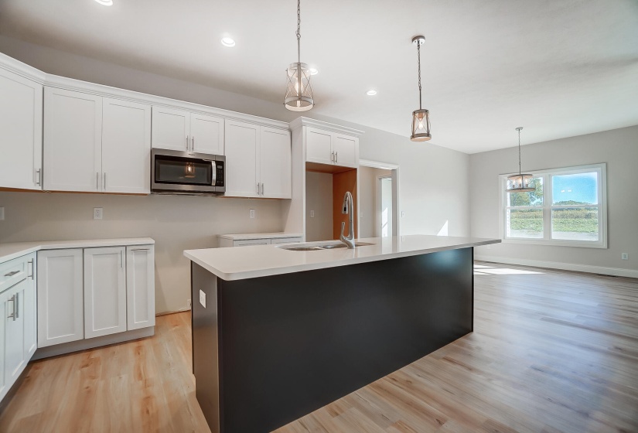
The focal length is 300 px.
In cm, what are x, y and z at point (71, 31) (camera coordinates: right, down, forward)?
(-211, -158, 253)

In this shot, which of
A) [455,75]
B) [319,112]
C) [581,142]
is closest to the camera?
[455,75]

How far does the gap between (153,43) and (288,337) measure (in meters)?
2.83

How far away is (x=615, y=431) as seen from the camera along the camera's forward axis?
1.55 meters

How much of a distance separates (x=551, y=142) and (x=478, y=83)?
4.03 meters

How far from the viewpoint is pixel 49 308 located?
2.35 metres

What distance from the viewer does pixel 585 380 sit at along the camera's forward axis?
204 cm

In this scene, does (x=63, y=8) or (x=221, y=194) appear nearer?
(x=63, y=8)

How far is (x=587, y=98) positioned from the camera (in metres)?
4.07

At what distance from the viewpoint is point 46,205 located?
2.76 metres

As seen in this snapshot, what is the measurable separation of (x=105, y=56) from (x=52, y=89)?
2.09 feet

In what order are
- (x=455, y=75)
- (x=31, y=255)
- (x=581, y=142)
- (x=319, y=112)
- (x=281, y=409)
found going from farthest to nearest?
(x=581, y=142)
(x=319, y=112)
(x=455, y=75)
(x=31, y=255)
(x=281, y=409)

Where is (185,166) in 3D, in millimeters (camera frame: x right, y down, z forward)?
(-1399, -522, 3104)

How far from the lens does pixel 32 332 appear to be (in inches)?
86.3

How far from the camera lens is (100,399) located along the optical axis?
1842 mm

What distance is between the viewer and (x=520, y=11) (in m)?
2.32

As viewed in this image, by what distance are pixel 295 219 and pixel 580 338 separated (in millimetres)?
3129

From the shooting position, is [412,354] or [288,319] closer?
[288,319]

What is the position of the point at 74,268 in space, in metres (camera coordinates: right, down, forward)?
(-2.01, 0.43, 2.45)

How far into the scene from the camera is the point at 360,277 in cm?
196

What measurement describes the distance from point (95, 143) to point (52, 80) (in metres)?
0.57

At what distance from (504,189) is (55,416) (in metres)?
8.15
